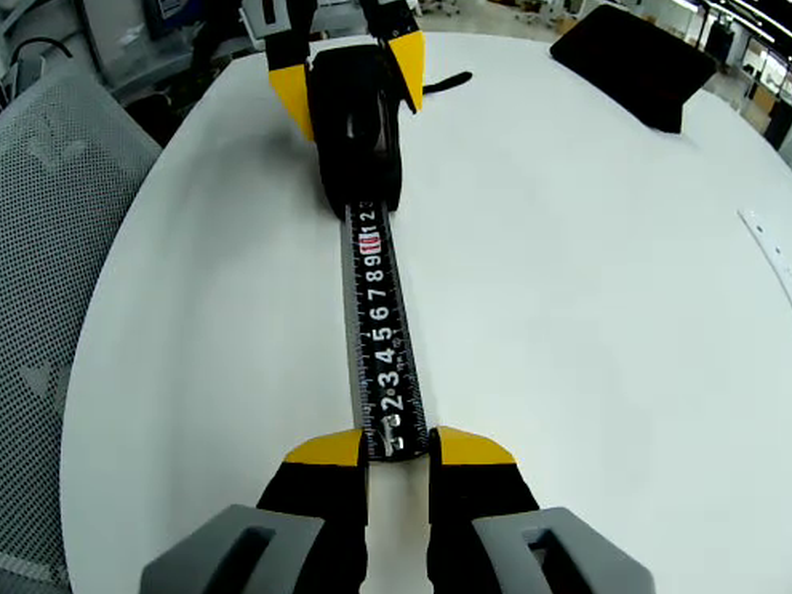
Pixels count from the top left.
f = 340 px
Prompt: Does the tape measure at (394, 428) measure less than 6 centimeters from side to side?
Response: yes

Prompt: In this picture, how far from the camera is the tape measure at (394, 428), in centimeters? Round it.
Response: Maybe 11 centimeters.

